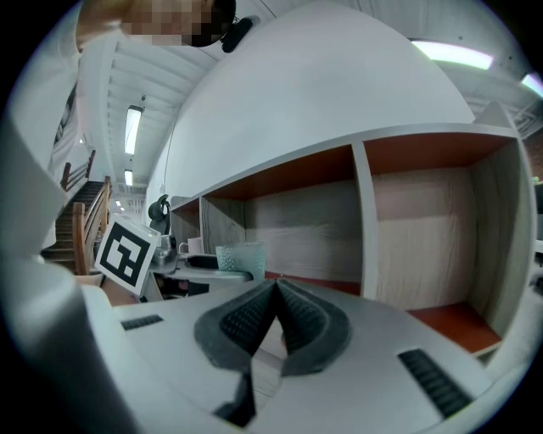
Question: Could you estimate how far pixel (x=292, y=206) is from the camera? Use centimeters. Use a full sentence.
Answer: Pixel (x=292, y=206) sits 28.9 centimeters from the camera.

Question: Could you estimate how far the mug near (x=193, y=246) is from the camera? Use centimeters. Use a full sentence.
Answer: The mug near (x=193, y=246) sits 36.2 centimeters from the camera.

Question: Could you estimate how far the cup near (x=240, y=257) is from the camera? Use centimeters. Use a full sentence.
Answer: The cup near (x=240, y=257) sits 16.0 centimeters from the camera.

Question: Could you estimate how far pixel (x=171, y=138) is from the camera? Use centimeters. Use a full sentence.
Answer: Pixel (x=171, y=138) sits 118.6 centimeters from the camera.

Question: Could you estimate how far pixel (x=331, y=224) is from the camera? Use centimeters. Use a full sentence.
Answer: Pixel (x=331, y=224) sits 24.0 centimeters from the camera.

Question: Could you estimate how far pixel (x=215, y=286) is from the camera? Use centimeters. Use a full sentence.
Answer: Pixel (x=215, y=286) sits 12.4 centimeters from the camera.

